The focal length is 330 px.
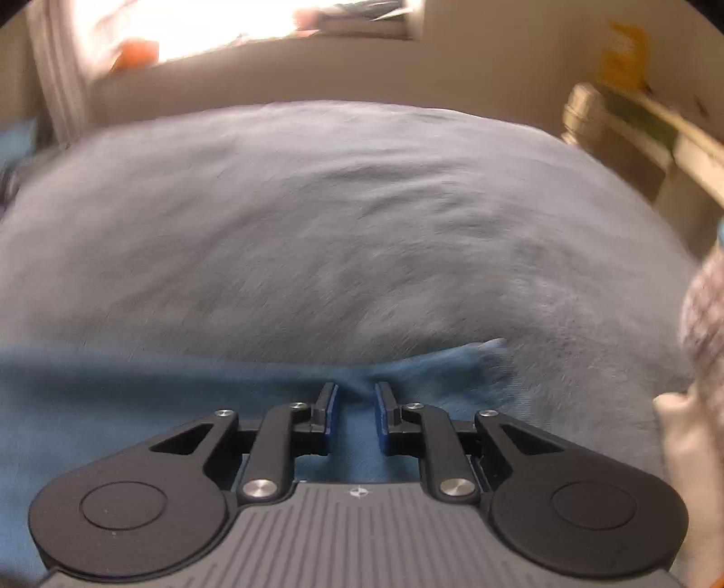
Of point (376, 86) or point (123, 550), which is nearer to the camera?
point (123, 550)

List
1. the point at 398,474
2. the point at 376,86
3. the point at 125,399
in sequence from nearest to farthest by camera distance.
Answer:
the point at 398,474 < the point at 125,399 < the point at 376,86

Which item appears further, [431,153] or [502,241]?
[431,153]

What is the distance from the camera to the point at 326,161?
331 millimetres

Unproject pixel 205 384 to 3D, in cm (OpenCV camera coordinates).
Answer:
(-7.6, 3.8, 15.3)

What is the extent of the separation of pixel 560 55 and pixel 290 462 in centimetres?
144.8

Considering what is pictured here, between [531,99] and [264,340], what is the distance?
1.33 metres

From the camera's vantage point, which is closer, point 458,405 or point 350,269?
point 458,405

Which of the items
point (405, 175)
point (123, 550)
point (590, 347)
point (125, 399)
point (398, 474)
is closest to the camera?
point (123, 550)

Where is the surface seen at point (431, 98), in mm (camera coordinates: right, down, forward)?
(263, -766, 1038)

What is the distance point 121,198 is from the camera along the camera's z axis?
30.4 cm

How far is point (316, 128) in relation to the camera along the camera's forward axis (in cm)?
42.0

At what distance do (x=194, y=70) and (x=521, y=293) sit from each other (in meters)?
1.43

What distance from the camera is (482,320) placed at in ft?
0.61

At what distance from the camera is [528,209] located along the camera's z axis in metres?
0.28

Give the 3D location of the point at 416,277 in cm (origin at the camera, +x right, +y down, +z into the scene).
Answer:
(3.7, -2.0, 21.2)

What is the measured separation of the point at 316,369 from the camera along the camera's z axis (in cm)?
16.4

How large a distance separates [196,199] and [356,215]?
16.0 centimetres

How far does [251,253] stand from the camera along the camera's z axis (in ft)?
0.74

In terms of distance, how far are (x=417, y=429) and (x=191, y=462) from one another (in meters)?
0.06

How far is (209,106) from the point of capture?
1.08 m

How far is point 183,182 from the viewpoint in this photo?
12.40 inches

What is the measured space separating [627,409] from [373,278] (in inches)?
7.03
